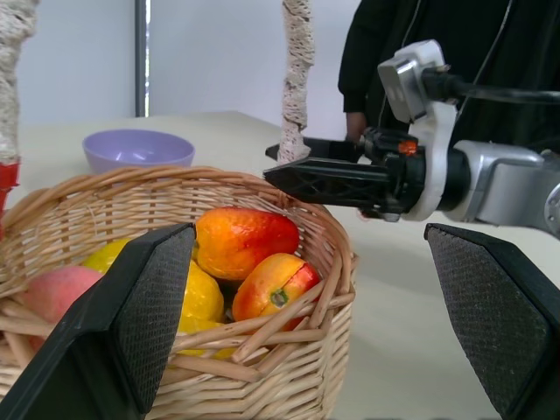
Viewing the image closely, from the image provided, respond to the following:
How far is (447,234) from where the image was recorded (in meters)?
0.092

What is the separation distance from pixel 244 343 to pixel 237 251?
0.114m

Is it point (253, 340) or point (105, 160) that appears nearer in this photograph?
point (253, 340)

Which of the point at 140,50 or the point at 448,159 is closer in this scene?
the point at 448,159

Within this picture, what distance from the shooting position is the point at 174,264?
0.086 meters

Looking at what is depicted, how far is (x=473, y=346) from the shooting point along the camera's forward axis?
78 millimetres

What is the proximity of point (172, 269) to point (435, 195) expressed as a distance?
168mm

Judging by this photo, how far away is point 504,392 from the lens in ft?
0.220

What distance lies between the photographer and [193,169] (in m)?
0.269

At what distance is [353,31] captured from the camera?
884mm

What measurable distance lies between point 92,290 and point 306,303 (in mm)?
90

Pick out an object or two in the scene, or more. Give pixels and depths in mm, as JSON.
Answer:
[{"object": "red-orange mango", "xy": [245, 241], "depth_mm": 228}]

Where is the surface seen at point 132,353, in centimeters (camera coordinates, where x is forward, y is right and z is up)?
(6.3, -2.7, -2.6)

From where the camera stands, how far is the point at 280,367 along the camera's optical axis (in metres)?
0.129

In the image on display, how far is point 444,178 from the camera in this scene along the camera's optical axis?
0.200m

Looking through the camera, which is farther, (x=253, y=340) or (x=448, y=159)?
(x=448, y=159)

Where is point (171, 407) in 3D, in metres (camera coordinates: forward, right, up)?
(0.114, -0.037, -0.065)

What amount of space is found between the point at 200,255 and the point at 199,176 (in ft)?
0.224
